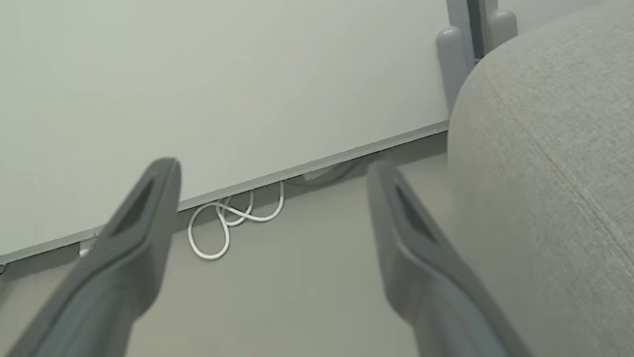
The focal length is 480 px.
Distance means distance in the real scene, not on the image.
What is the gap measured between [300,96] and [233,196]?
294 mm

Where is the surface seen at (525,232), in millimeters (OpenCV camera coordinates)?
(135, 35, 321)

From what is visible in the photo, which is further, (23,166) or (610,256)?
(23,166)

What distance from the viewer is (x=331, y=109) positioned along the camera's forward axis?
0.775 metres

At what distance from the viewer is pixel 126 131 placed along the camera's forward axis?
75.8 centimetres

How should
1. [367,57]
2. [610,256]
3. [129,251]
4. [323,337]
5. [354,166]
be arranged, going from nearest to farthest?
[129,251]
[610,256]
[323,337]
[367,57]
[354,166]

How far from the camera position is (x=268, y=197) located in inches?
36.15

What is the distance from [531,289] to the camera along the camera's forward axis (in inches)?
12.58

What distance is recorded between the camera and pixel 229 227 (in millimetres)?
883

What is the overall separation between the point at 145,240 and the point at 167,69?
0.677m

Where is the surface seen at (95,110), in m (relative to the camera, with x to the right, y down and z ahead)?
(-0.360, -0.109, 0.730)

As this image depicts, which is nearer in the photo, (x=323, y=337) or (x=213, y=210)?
(x=323, y=337)

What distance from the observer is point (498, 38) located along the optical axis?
72.6 cm

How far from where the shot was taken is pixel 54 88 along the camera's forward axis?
700mm

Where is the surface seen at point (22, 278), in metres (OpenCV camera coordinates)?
(-0.617, 0.210, 0.947)

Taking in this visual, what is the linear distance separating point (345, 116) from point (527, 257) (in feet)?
1.638

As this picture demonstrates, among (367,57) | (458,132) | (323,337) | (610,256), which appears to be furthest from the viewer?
(367,57)

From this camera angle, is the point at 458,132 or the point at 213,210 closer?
the point at 458,132

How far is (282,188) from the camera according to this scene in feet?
3.008

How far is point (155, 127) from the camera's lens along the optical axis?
75.9cm

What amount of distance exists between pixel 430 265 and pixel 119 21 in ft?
2.272

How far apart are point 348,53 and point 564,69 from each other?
405 mm

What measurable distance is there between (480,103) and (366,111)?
382 millimetres
